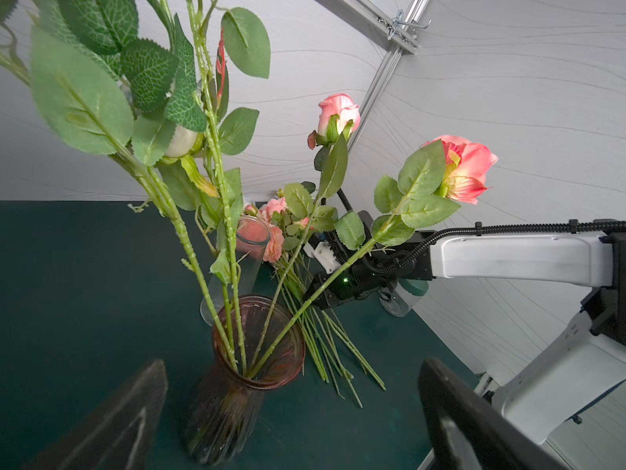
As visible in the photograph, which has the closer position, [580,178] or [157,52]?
[157,52]

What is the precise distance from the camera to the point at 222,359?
23.8cm

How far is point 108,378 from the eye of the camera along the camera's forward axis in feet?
1.14

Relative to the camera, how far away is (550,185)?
613mm

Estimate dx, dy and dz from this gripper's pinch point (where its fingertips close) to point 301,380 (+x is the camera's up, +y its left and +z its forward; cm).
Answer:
(-19.8, 1.4, 38.5)

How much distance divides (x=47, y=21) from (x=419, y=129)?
853mm

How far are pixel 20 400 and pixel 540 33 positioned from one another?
1082mm

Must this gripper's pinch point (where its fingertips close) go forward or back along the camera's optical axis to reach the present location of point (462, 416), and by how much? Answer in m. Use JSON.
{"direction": "back", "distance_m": 0.017}

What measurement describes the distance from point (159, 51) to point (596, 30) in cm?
80.6

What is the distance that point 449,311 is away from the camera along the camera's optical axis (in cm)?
79.2

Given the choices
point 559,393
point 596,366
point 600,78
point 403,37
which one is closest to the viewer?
point 596,366

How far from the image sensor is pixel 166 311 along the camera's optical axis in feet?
1.49

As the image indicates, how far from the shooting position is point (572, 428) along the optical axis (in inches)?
24.63

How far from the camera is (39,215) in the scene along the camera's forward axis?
469mm

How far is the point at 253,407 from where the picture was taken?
29.1cm

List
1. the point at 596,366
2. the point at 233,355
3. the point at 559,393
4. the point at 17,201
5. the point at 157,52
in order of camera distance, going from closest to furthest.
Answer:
the point at 157,52 < the point at 233,355 < the point at 596,366 < the point at 559,393 < the point at 17,201

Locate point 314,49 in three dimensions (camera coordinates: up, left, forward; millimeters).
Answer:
(447, -1, 667)

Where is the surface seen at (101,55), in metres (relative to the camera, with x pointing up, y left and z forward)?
(0.087, 0.109, 0.124)

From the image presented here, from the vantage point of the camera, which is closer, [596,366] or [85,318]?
[596,366]

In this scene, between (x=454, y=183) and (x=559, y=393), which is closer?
(x=454, y=183)

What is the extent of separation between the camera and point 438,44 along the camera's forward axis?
75.4cm

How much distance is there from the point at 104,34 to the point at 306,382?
1.660ft

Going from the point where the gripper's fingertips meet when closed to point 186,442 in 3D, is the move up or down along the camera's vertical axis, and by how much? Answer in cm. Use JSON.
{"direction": "down", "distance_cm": 20.3}

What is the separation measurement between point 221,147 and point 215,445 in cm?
32.6

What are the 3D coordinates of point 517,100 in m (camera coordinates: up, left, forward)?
(0.290, -0.468, 0.640)

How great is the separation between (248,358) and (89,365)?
0.25m

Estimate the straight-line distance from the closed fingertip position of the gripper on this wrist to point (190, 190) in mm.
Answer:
160
